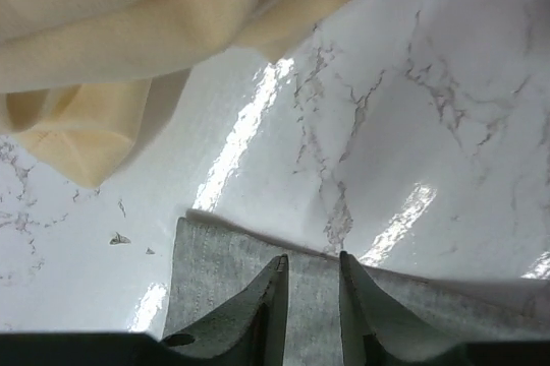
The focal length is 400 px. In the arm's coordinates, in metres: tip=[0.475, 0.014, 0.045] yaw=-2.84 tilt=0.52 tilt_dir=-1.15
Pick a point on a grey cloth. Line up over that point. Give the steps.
Grey cloth: at (219, 258)
Spot straight below the gripper: (317, 235)
Offset right in the image ≈ -0.045 m
Offset up in the image ≈ -0.013 m
Image right, in the arm's axes = (cos(yaw), sin(yaw)) = (cos(-2.84), sin(-2.84)) = (-0.955, -0.297)
Image up, in the arm's axes = (-sin(yaw), cos(yaw)) = (0.297, -0.955)
Move = offset right · image right + offset up · image up = -0.045 · (-0.955, -0.297) + (-0.013) · (0.297, -0.955) = (0.039, 0.026) m
Target = tip + move = (0.475, 0.014) + (0.039, 0.026) = (0.514, 0.040) m
Length of the move = √(0.039² + 0.026²) = 0.047 m
Lined up already (within 0.02 m)? 0.047 ≥ 0.02, so no
